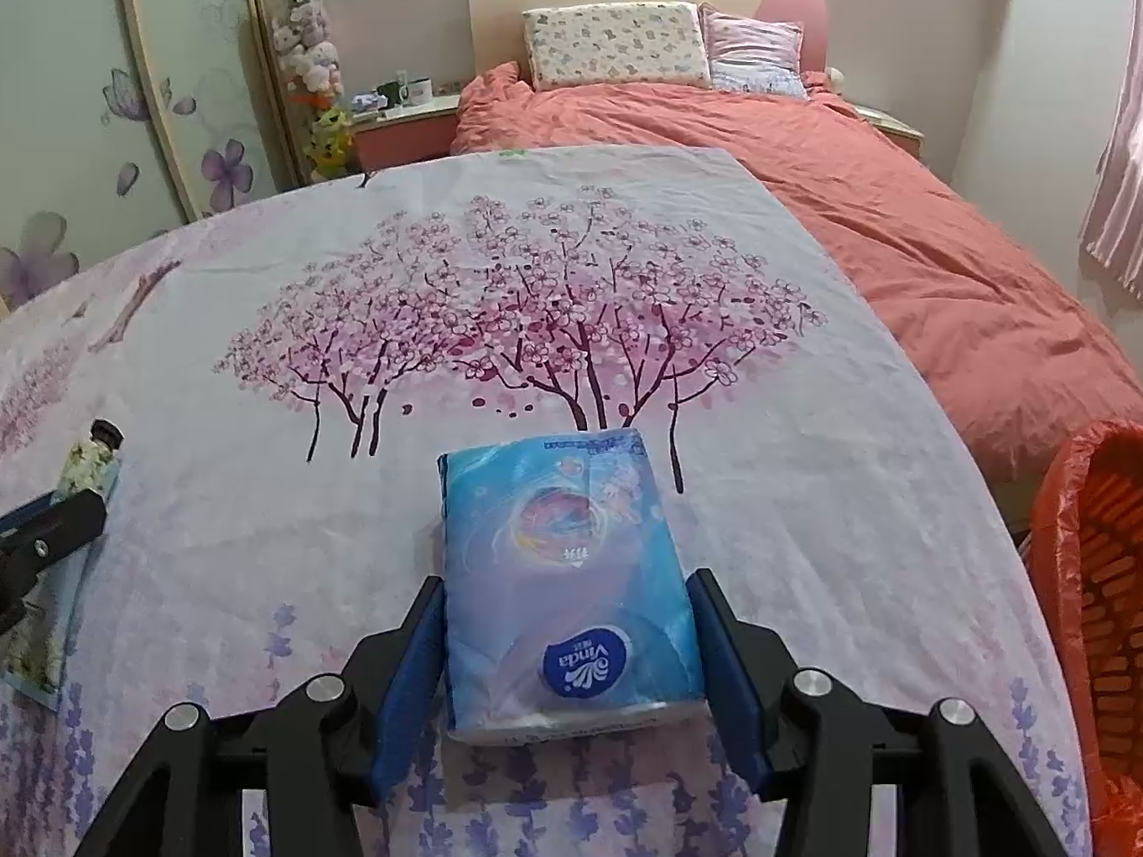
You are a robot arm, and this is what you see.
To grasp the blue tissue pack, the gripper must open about 2.0 inches.
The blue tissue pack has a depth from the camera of 3.9 inches.
